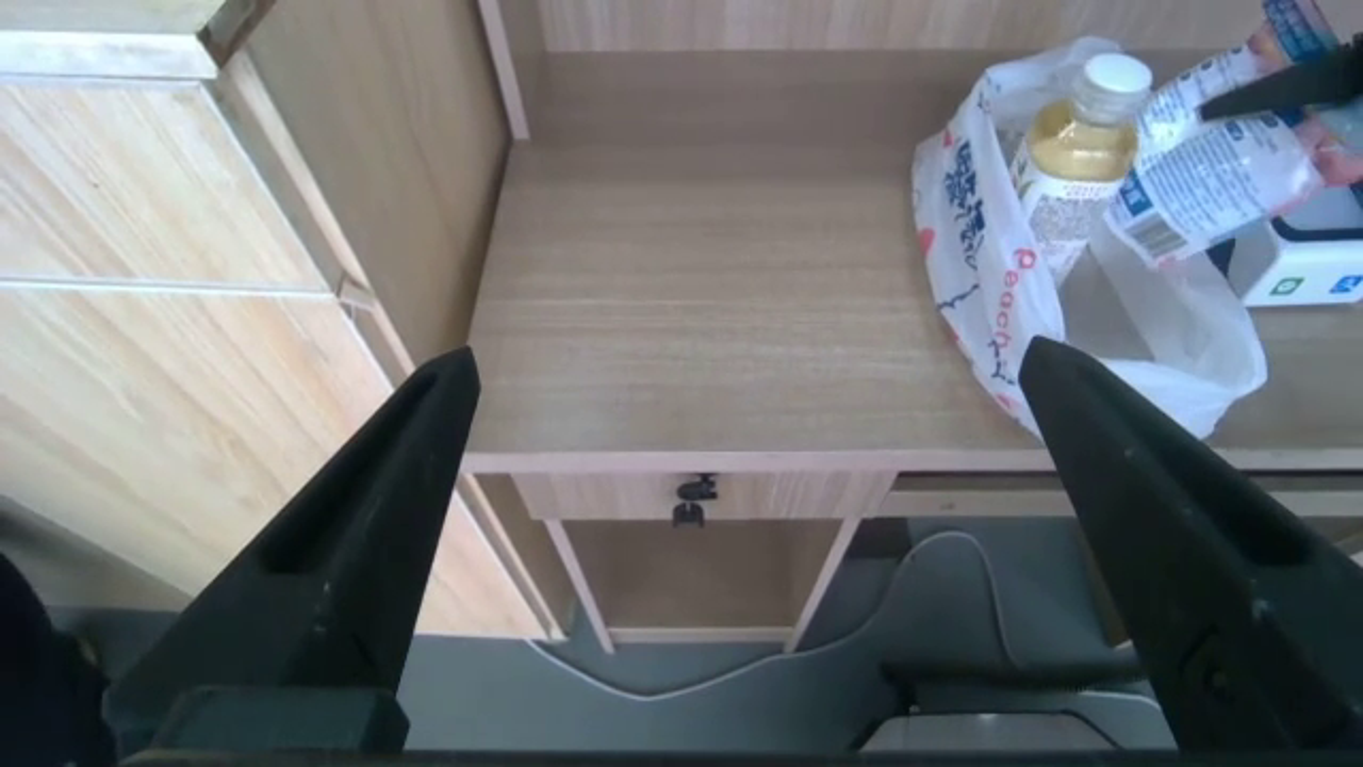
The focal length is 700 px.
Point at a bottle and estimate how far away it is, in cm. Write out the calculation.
Location: (1076, 152)
Endpoints: (1029, 134), (1121, 184)
Apparent size = sqrt((1121 - 1029)**2 + (184 - 134)**2) = 105 px
Actual size ~ 6.1 cm
Distance from the camera = focal length * actual size / apparent size = 700 * 6.1 / 105 = 40.7 cm
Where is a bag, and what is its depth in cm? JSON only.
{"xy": [1161, 322], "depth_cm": 46.7}
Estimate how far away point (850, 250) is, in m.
0.55
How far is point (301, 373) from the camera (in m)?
0.45
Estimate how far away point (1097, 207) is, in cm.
41.8
